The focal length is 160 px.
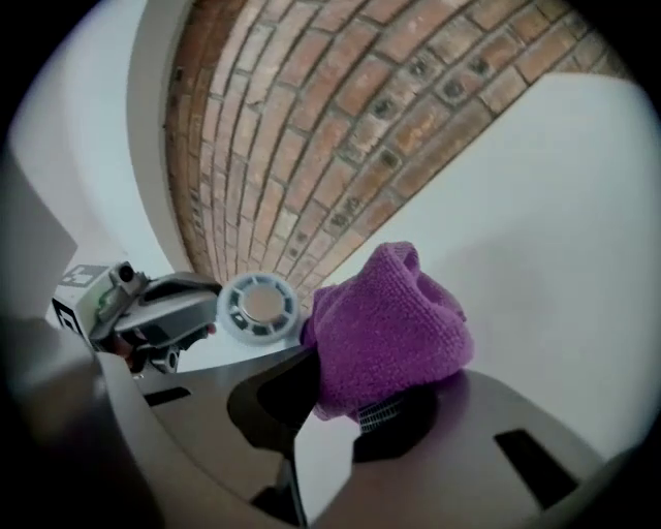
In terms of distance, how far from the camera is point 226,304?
9.5 centimetres

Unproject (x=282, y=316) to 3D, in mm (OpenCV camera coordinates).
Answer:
(-38, 37, 112)

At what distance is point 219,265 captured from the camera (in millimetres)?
706

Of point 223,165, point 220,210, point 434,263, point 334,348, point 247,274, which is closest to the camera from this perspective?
point 334,348

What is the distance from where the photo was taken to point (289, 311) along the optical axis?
119 millimetres

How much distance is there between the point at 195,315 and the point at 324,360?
0.355 feet

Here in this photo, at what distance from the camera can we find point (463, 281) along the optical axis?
0.468 ft

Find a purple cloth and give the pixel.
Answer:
(388, 320)

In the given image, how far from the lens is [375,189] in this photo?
299 millimetres

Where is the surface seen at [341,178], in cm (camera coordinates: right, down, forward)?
(1.6, -18.6, 29.9)

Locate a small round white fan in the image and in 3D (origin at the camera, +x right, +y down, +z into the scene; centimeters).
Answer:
(258, 307), at (-5.4, 2.9, 10.4)

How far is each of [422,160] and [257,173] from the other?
0.361 meters

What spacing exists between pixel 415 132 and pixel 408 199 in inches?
5.16

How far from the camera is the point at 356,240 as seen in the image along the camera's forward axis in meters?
0.409

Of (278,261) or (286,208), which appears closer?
(286,208)

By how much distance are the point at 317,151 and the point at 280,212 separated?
190 millimetres

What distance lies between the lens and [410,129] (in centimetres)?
20.1

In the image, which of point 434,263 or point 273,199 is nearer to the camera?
point 434,263

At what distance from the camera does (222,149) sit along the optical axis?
0.286 metres
